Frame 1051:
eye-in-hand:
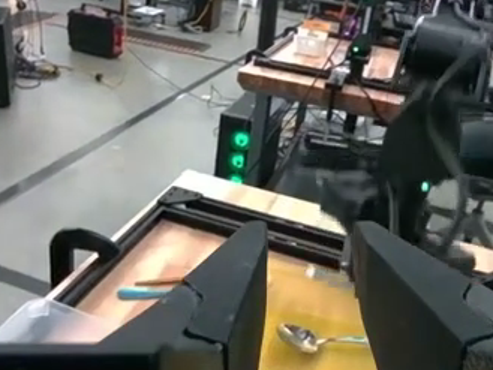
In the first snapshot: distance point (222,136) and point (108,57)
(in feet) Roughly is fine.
~9ft
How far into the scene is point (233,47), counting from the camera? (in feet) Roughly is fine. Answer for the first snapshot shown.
~18ft
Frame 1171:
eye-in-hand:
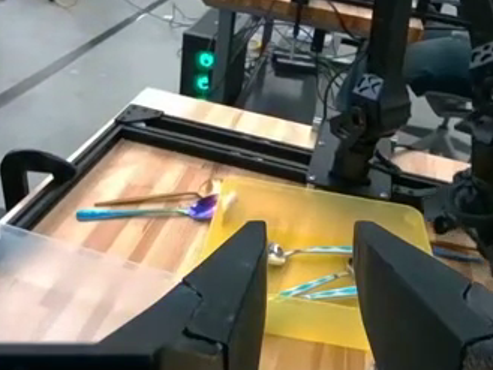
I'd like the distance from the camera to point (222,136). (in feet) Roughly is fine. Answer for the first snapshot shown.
~8ft
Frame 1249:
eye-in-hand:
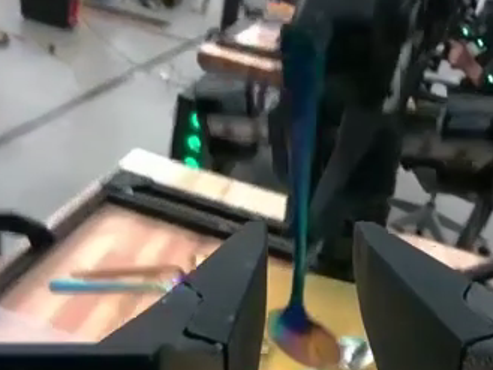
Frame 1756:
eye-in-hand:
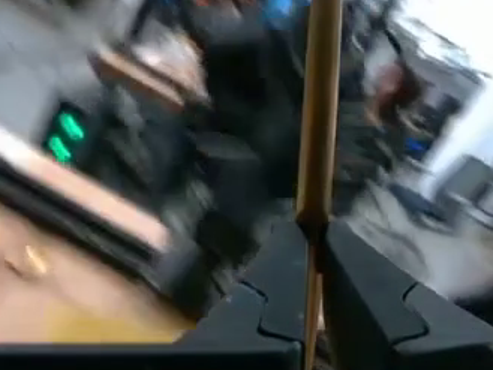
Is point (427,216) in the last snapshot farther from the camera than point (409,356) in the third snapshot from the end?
Yes
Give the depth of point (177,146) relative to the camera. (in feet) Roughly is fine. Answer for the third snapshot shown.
~8ft
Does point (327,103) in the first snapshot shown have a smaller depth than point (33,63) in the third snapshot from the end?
Yes
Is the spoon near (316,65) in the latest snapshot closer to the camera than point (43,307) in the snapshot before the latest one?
Yes
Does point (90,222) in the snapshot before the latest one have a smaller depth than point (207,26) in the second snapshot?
Yes
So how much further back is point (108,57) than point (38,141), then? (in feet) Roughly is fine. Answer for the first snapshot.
~5ft
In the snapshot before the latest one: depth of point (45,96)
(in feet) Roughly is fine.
~10ft
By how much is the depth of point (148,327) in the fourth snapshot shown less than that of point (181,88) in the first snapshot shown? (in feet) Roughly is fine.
12ft
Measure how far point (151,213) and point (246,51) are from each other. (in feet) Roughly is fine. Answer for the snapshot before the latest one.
~4ft
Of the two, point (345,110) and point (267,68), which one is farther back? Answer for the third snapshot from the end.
Point (267,68)
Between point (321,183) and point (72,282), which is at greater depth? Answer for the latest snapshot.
Point (72,282)
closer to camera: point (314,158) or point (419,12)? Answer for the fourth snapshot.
Point (314,158)
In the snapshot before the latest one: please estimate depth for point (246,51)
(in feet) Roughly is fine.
~6ft
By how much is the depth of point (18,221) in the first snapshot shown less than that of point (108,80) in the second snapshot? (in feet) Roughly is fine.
2ft
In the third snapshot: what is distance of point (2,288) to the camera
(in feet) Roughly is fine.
~2ft
